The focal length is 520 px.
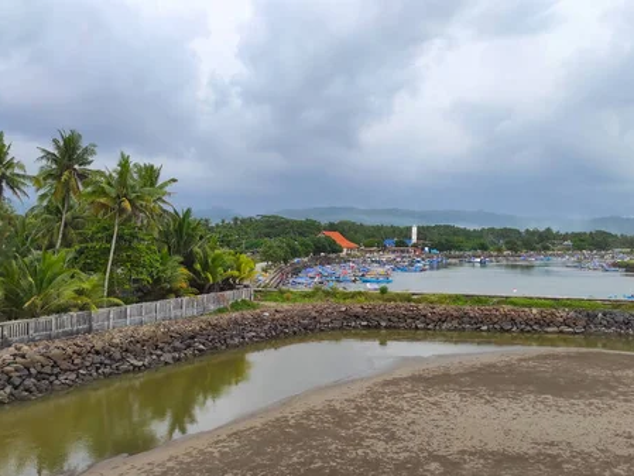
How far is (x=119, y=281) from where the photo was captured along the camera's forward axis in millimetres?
26452

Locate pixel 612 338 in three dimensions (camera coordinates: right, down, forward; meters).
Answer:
(15.99, 5.44, 27.41)

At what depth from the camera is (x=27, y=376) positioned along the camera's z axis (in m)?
16.8

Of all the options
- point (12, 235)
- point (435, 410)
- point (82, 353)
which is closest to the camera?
point (435, 410)

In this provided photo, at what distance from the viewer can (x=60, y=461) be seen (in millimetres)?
11982

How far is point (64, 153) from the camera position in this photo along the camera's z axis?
26.7 m

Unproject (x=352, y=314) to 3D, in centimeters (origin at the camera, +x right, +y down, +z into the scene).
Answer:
(211, 451, 3094)

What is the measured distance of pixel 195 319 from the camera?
2509cm

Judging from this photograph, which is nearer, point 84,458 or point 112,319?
point 84,458

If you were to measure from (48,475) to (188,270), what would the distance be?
1961cm

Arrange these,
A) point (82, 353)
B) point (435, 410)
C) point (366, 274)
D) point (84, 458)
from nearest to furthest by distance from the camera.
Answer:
point (84, 458) → point (435, 410) → point (82, 353) → point (366, 274)

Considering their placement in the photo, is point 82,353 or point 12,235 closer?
point 82,353

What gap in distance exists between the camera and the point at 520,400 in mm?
15568

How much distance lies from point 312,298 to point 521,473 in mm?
24727

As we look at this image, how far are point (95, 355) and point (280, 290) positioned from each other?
17.9 metres

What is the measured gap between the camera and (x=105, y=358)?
19303 mm

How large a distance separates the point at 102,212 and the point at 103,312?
610 centimetres

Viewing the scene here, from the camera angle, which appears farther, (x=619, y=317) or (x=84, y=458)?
(x=619, y=317)

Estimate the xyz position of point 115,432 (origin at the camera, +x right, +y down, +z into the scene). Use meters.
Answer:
(-5.16, 5.00, 13.85)

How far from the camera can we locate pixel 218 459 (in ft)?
38.0

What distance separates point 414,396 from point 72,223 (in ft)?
73.5

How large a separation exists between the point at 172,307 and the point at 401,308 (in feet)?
44.0

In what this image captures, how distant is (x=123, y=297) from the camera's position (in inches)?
1045
